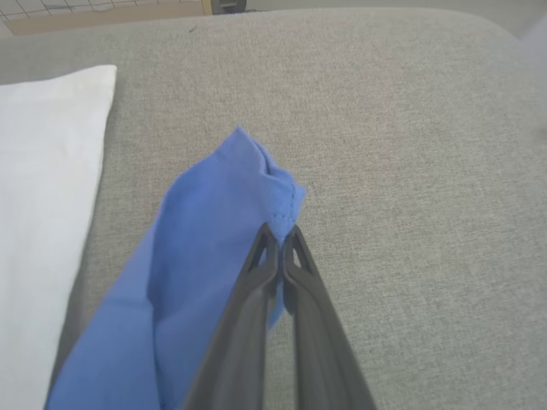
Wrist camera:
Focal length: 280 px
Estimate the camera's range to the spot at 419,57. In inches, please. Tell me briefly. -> Roughly 9.6 in.
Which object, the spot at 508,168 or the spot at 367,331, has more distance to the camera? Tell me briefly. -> My answer is the spot at 508,168.
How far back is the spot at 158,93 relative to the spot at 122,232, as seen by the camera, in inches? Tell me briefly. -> Roughly 1.8 in.
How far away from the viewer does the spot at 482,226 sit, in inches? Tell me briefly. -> I'd say 7.2 in.
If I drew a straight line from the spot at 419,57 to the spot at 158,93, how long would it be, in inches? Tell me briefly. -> About 8.7 in.
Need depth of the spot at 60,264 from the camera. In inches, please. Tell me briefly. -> Depth: 5.9 in.
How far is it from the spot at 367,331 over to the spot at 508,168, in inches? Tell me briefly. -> Around 6.4 in.
